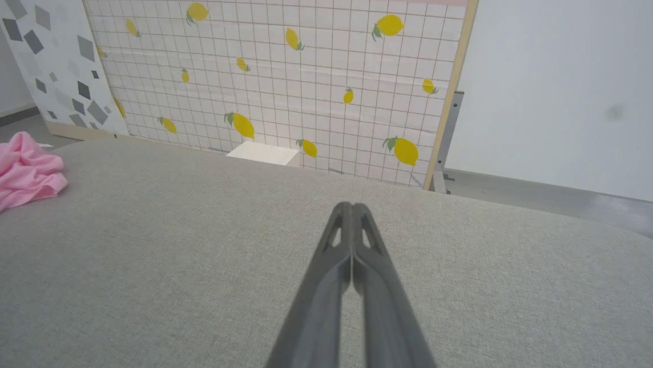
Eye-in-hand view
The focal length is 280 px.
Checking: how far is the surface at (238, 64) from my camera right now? About 91.3 cm
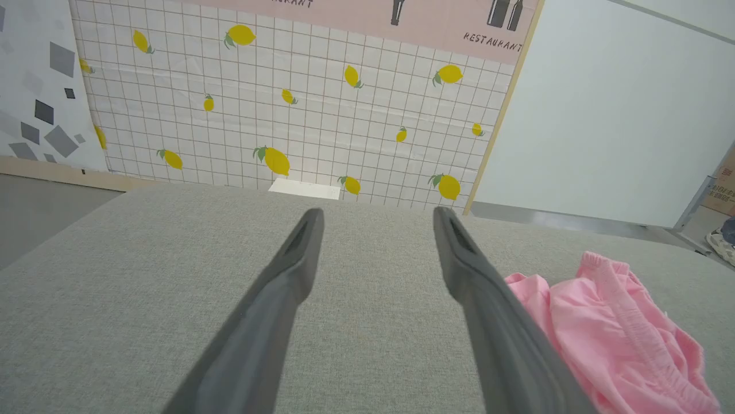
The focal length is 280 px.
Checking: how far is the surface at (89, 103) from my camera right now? About 80.7 cm
